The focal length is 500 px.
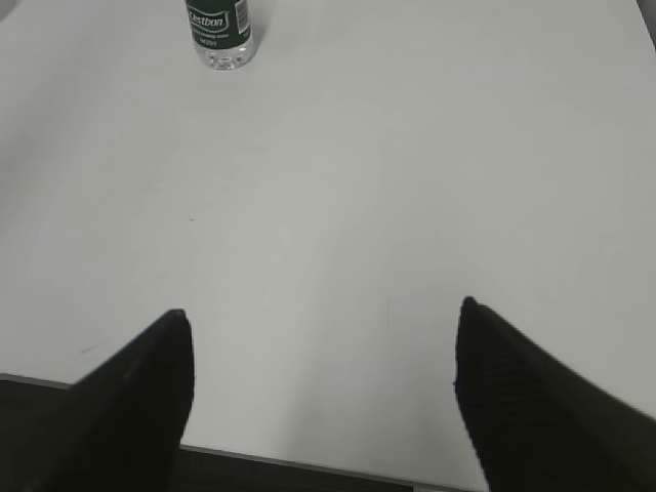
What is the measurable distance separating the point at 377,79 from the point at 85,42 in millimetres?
307

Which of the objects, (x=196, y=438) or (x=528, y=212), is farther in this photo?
(x=528, y=212)

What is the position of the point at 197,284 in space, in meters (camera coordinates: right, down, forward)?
(-0.098, 0.042, 0.371)

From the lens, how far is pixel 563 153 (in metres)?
0.46

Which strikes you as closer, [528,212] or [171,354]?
[171,354]

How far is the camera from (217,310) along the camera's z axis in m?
0.36

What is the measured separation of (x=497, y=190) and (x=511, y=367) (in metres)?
0.37

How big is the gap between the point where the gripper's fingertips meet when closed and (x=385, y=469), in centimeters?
22.1

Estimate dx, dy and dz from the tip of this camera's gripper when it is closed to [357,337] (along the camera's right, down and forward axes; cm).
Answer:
(2.0, 5.2, 23.1)

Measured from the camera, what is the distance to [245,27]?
0.46m

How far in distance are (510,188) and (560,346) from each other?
5.68 inches

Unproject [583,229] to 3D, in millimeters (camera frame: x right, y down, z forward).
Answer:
(207, 1, 414)

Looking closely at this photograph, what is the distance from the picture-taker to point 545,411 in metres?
0.08

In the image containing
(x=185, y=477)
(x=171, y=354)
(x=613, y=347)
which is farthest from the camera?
(x=613, y=347)

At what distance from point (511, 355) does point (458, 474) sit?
24.9 centimetres

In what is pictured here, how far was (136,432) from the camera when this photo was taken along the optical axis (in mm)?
88

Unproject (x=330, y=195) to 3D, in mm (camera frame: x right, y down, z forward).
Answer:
(0, -27, 425)

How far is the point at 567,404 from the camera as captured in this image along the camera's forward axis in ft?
0.25

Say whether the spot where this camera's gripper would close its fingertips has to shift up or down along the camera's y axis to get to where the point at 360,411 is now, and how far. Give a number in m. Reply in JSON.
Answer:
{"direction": "down", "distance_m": 0.092}

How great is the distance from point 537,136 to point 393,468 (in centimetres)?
32.7

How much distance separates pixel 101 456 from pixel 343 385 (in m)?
0.27

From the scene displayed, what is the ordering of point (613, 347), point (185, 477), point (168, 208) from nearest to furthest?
point (185, 477)
point (613, 347)
point (168, 208)

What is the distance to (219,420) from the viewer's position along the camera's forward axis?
0.32 m

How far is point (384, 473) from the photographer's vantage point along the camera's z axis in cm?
30.3

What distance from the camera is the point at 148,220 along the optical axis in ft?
1.32

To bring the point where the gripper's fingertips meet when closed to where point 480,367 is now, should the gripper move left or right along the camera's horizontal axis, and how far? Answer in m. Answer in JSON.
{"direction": "right", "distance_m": 0.032}
